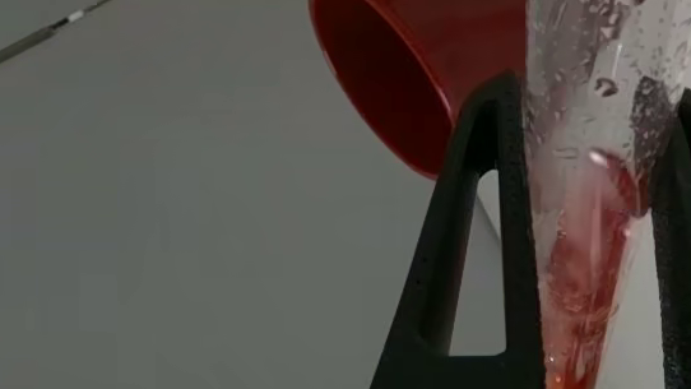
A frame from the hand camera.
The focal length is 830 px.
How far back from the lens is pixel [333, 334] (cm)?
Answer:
51.1
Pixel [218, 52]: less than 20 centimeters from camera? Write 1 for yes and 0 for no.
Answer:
0
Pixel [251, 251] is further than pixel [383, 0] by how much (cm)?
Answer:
23.3
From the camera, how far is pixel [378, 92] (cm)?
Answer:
31.4
